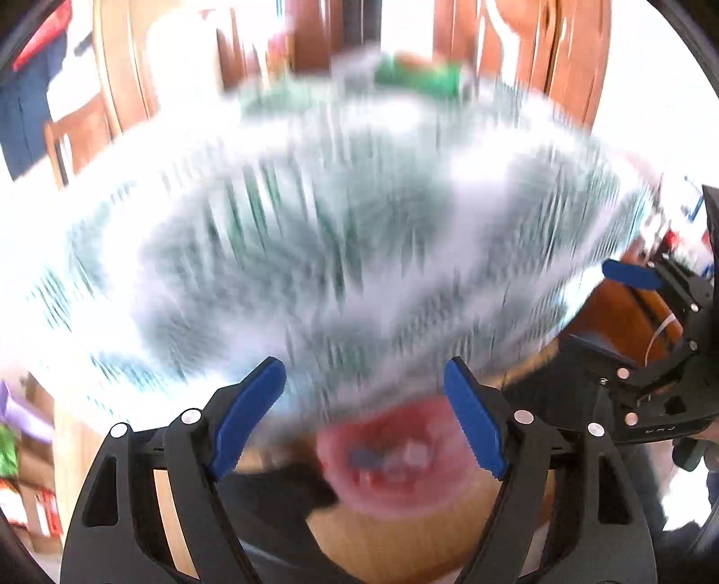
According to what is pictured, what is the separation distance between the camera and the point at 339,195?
0.386 ft

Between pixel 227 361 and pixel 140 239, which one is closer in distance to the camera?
pixel 140 239

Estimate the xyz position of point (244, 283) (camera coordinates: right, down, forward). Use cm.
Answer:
(-5.5, -0.5, 12.8)

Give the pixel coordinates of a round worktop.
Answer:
[314, 234]

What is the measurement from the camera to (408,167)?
13.1cm

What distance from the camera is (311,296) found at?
0.15 meters

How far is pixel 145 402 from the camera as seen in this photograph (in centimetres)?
18.8

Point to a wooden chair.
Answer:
[76,139]

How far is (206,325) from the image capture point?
14.2cm

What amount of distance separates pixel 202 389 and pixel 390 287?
0.17 meters

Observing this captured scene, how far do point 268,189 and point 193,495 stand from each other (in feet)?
0.41

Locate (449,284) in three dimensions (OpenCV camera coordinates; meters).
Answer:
(0.064, -0.006, 0.183)

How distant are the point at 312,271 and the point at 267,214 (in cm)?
3.8

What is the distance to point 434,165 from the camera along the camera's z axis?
13.3cm

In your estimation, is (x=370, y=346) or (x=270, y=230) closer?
(x=270, y=230)

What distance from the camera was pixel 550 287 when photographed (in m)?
0.25

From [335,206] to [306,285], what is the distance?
1.76 inches

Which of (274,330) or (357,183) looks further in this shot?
(274,330)

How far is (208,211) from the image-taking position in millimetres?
113
